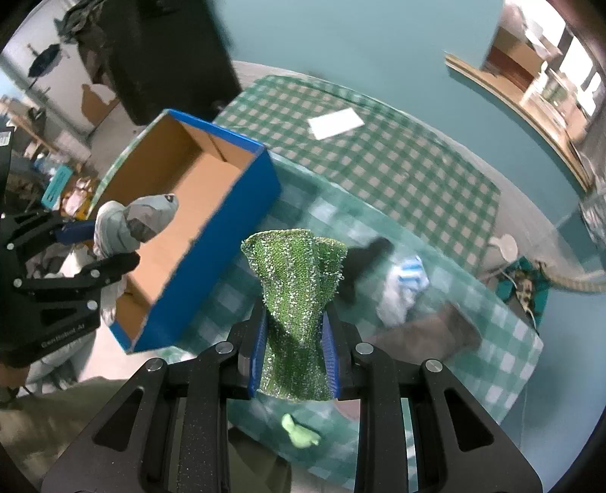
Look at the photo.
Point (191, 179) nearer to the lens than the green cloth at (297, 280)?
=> nope
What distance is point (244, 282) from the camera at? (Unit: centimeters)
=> about 32.4 centimeters
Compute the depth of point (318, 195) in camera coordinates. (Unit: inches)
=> about 13.5 inches
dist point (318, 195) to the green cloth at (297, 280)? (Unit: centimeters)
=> about 25.4 centimeters
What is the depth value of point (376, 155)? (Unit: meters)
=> about 0.714 meters
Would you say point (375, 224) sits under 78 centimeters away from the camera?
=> yep
